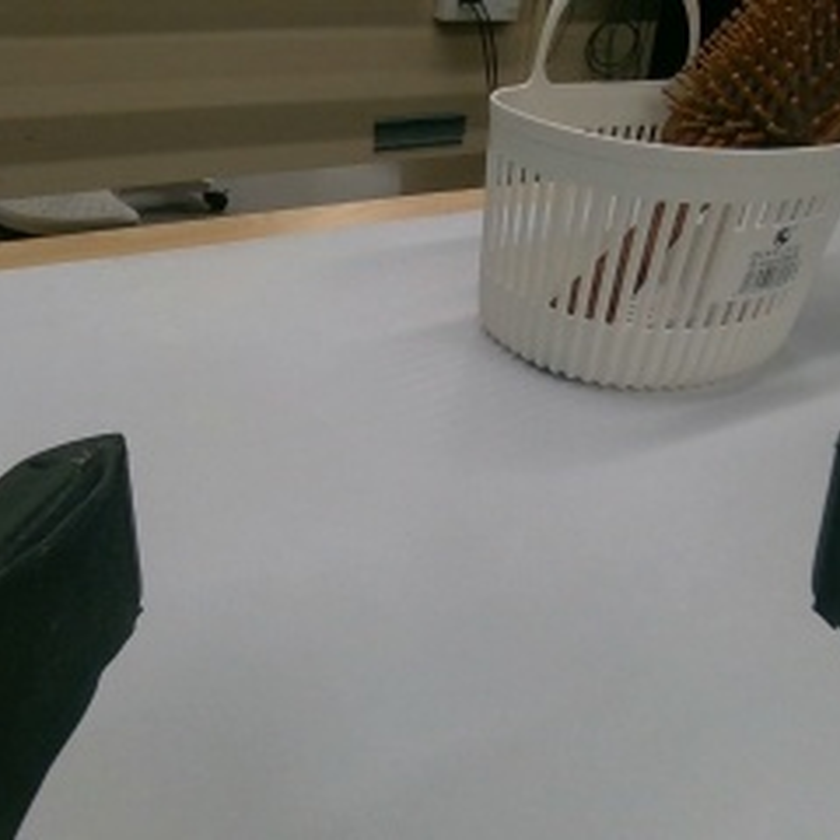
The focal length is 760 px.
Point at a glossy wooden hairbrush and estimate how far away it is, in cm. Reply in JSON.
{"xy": [803, 64], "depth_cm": 31.4}
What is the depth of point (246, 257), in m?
0.415
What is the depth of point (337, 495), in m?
0.255
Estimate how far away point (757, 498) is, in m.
0.262
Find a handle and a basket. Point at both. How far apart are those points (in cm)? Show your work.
Handle: at (544, 50), depth ≈ 32.0 cm
Basket: at (652, 246), depth ≈ 27.4 cm
Offset across the image ≈ 9.8 cm
Depth offset = 32.0 − 27.4 = 4.6 cm
Distance = √(offset across the image² + depth offset²) = √(9.8² + 4.6²) = 10.8 cm
